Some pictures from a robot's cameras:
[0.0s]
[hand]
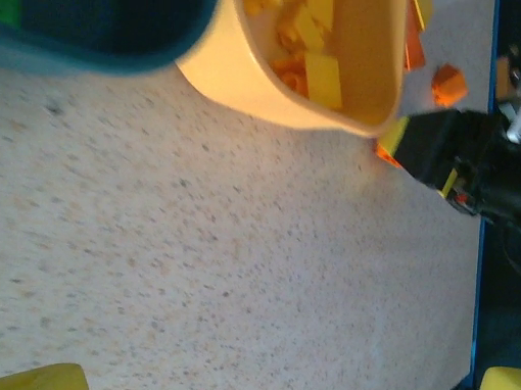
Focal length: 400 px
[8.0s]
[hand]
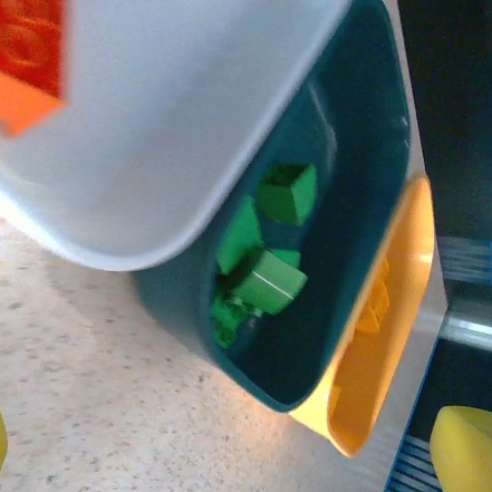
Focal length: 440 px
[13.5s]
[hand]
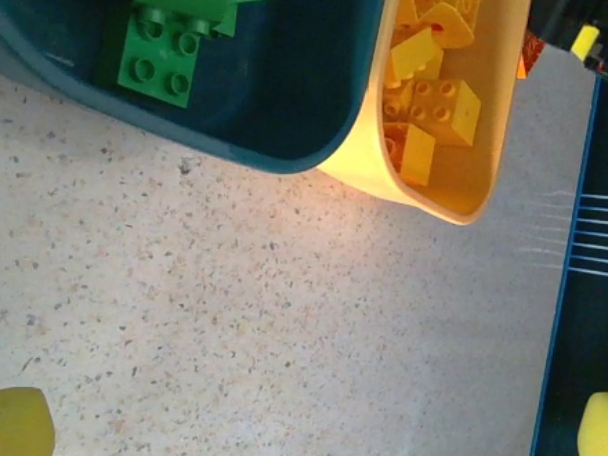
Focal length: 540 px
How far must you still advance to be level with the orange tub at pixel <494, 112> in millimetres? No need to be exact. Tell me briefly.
288mm more.
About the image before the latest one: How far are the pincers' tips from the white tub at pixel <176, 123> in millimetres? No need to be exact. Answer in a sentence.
It's 167mm.
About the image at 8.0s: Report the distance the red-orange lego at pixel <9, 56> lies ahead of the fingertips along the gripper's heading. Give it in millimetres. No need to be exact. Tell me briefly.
86mm along the approach axis.
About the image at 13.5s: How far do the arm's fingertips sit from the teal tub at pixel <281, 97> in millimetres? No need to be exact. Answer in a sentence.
I estimate 181mm.
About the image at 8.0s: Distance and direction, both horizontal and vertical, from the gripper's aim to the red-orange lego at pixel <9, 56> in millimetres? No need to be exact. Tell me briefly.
Approximately 68mm left and 70mm up.
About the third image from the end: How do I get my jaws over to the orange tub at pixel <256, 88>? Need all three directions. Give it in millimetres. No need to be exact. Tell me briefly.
Looks like 13mm left, 52mm up and 126mm forward.
